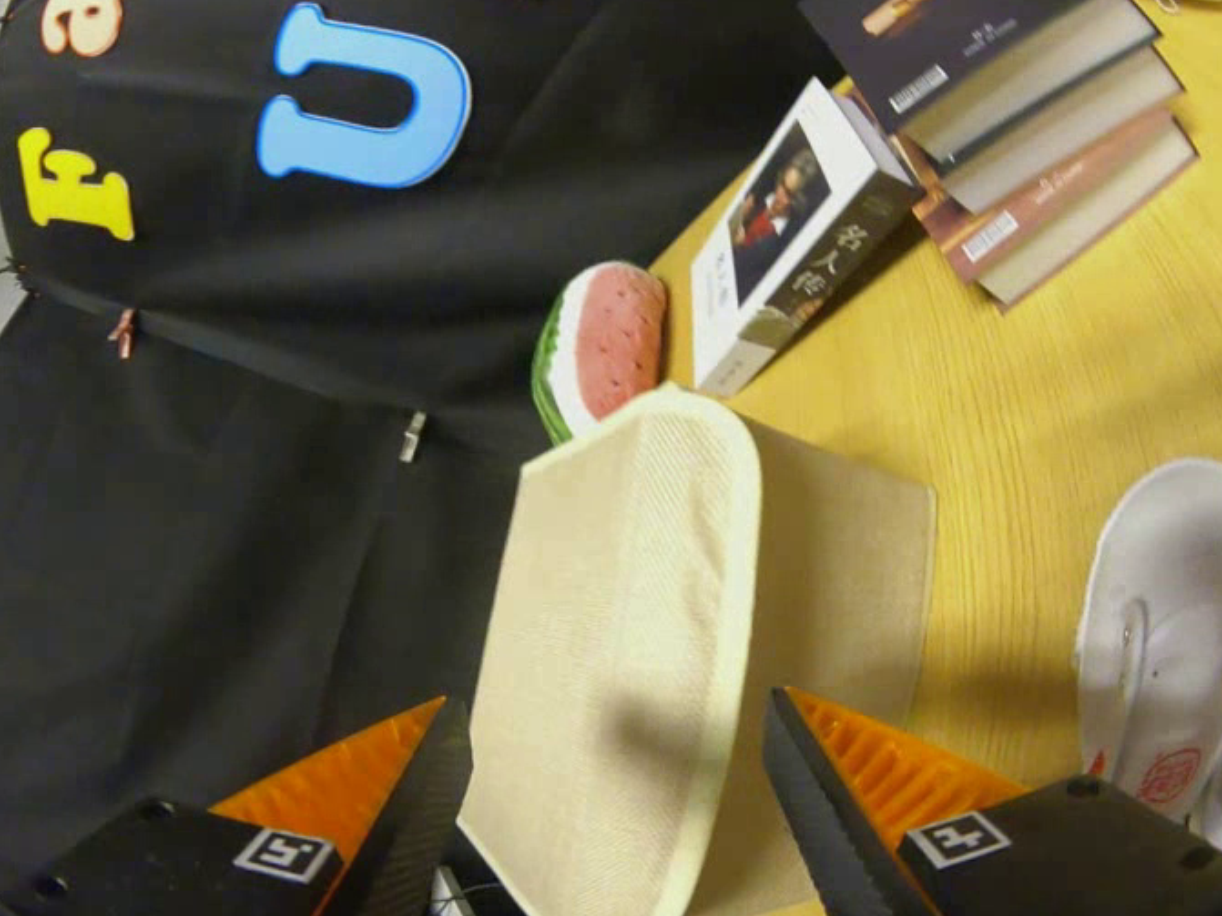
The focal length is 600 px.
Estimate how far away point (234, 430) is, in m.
1.039
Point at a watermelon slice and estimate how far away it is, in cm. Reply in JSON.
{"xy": [605, 326], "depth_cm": 59.0}
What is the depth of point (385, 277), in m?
0.894
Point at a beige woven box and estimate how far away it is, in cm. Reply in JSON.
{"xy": [742, 550], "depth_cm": 19.4}
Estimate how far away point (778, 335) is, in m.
0.431
